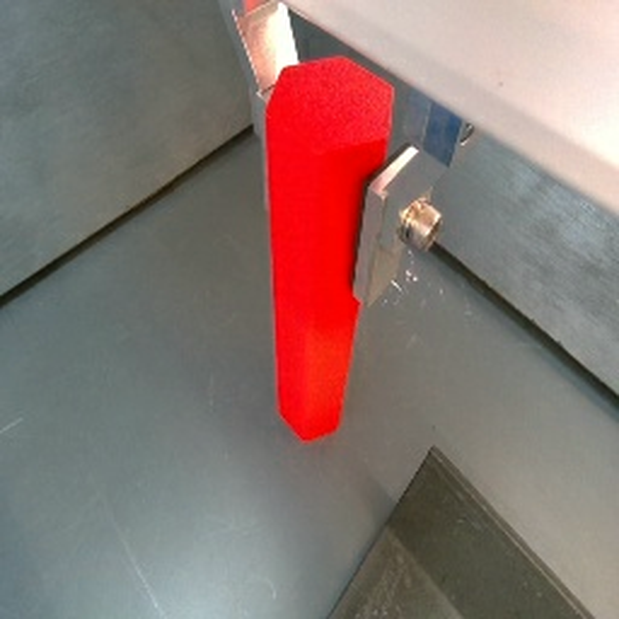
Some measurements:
What depth does the camera see the surface at (x=405, y=49) at (inches)? Answer in a sentence.
It's roughly 3.0 in from the lens.

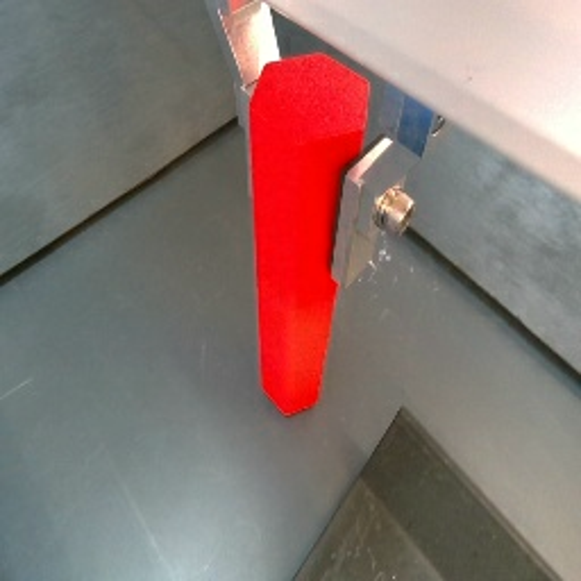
What depth does the camera see the surface at (x=504, y=69) at (inches)? Answer in a sentence.
It's roughly 2.4 in from the lens.

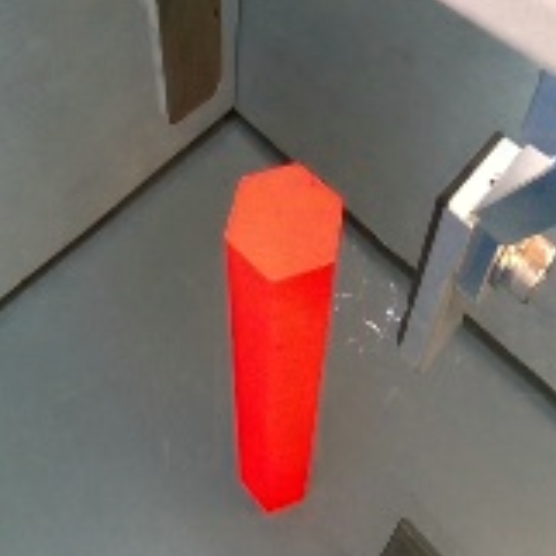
What depth does the camera see the surface at (x=516, y=108) at (inches)? Answer in a sentence.
It's roughly 12.9 in from the lens.

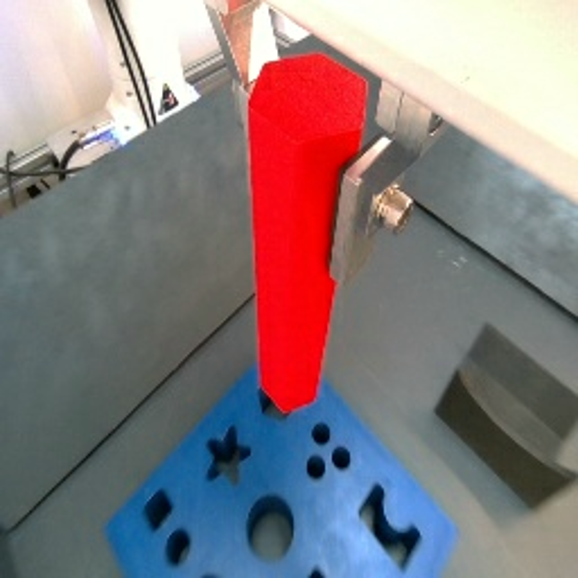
What depth does the camera see the surface at (x=285, y=179) at (inches)? Answer in a sentence.
It's roughly 4.8 in from the lens.

